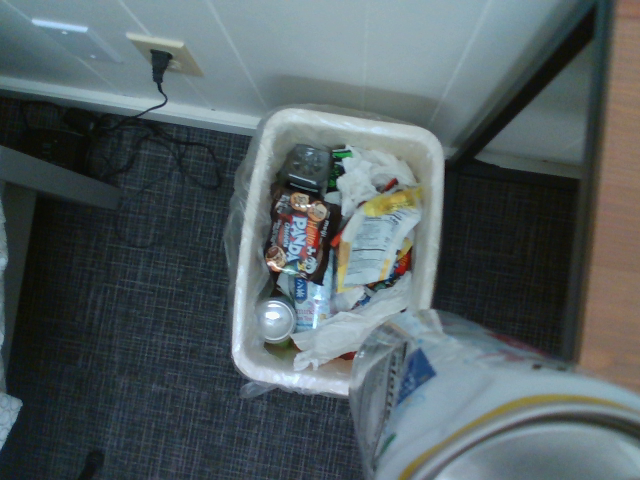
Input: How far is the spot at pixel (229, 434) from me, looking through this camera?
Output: 4.0 feet.
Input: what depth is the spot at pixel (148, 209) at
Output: 4.2 feet.
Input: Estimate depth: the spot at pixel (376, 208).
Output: 3.0 feet.
